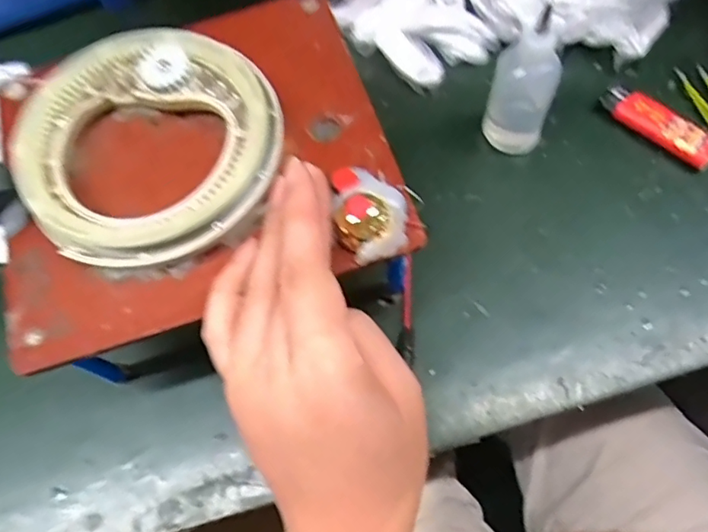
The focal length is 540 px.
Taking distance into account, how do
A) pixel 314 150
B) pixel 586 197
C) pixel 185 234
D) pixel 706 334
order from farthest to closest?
pixel 586 197, pixel 706 334, pixel 314 150, pixel 185 234

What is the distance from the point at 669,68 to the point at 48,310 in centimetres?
42.6

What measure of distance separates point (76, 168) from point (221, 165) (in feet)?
0.29

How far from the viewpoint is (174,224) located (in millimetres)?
246

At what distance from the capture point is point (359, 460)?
0.21 metres

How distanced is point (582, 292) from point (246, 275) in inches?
8.25

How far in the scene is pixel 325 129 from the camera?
28.5 centimetres

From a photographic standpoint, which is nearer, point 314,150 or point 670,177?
point 314,150

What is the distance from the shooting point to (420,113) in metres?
0.39

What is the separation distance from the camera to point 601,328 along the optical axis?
32.4cm

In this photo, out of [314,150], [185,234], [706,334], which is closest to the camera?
[185,234]

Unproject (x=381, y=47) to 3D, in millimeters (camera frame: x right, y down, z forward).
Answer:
(21, -163, 404)

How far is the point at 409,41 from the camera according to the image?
404mm

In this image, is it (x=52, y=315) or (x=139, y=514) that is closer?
(x=52, y=315)

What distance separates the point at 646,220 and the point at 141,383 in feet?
1.10

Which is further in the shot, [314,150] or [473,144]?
[473,144]

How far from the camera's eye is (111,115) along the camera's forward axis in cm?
29.5

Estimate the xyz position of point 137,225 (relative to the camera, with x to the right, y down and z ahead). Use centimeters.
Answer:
(-9.9, -1.9, 24.5)

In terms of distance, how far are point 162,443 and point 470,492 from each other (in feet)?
1.11

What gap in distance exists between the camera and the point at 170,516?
0.976 feet

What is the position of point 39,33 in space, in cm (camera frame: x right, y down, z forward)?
(-26.3, -19.3, 45.0)

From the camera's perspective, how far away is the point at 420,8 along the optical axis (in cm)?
40.9

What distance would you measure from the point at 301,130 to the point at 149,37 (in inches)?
3.68
